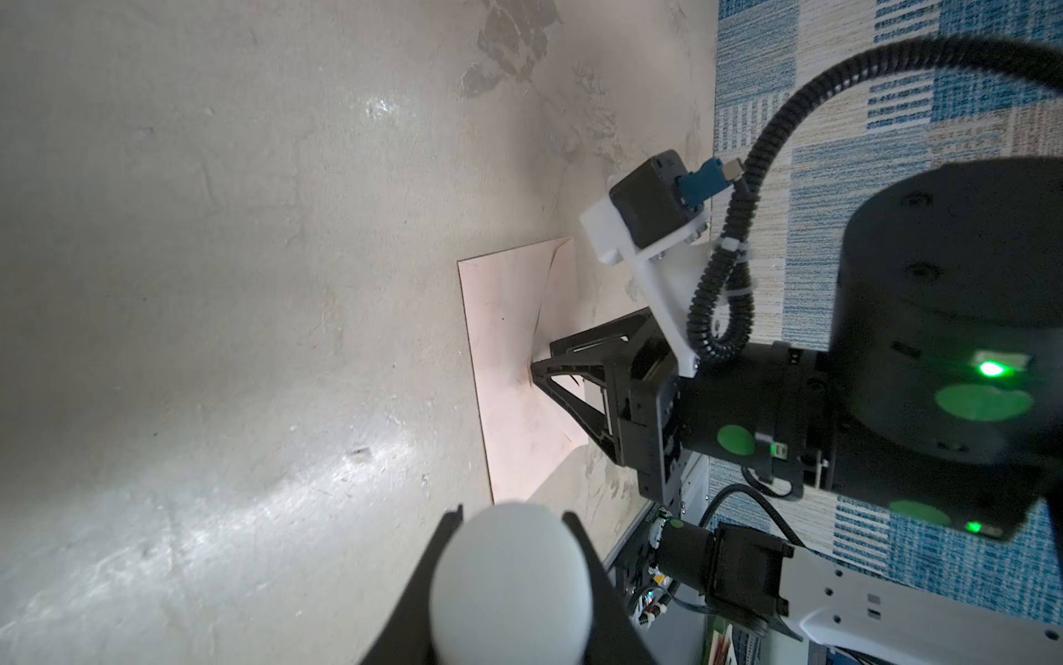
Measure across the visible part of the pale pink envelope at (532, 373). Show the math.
True size ≈ 15.9 cm
Edge pixels: (514, 249), (547, 476)
Size in the image = √((547 - 514)² + (476 - 249)²) = 229 px
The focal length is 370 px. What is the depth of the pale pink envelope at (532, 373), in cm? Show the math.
Distance from the camera = focal length × true size / size in the image = 370 × 15.9 / 229 = 25.7 cm
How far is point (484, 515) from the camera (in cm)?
6.4
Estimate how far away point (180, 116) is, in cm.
11.5
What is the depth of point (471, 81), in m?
0.203
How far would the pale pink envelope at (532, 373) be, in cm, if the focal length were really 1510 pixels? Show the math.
Distance from the camera = focal length × true size / size in the image = 1510 × 15.9 / 229 = 104.8 cm
